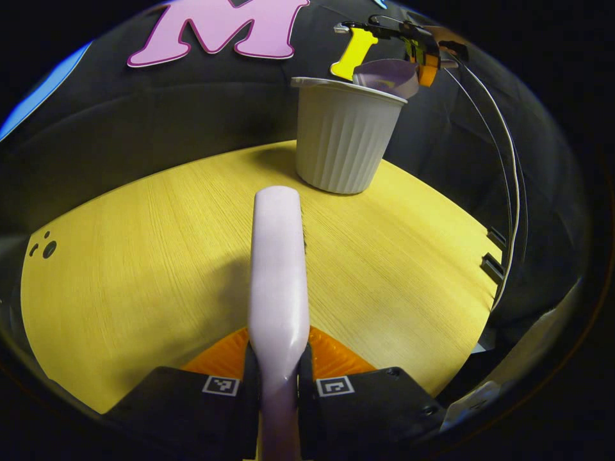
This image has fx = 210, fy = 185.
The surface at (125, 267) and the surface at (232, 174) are 30.4 cm apart.
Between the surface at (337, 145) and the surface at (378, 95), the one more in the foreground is the surface at (378, 95).
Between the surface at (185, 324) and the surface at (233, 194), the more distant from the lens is the surface at (233, 194).
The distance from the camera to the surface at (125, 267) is 20.5 cm.
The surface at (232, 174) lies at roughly 41.1 cm from the camera.
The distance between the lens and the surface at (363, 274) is 28.2 cm.
